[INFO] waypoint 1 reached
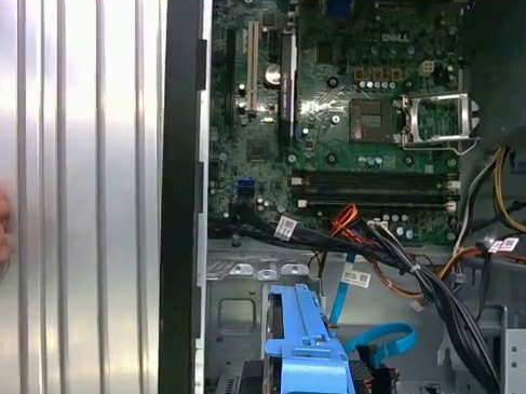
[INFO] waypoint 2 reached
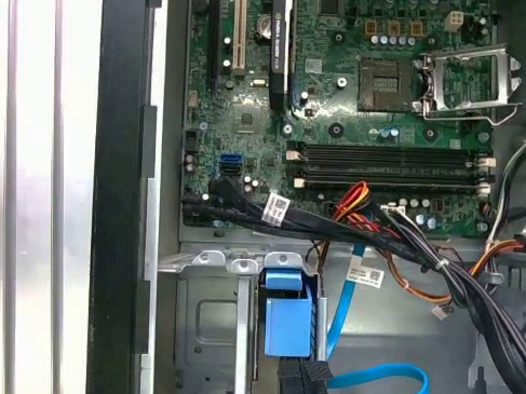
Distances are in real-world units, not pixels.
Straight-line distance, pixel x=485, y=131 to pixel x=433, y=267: 134mm.
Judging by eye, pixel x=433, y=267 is 275mm from the camera.
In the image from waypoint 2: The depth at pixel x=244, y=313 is 198mm.
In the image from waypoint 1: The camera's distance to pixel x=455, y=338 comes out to 305mm.
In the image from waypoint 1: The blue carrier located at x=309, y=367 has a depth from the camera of 112mm.
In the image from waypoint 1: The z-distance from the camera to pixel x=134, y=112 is 439mm.
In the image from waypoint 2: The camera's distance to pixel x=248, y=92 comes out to 345mm.
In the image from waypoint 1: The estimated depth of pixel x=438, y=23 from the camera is 425mm.
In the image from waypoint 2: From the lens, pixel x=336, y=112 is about 343mm away.
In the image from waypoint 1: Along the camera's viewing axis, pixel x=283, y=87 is 351mm out.
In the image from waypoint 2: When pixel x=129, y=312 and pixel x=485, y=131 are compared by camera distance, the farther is pixel x=485, y=131.
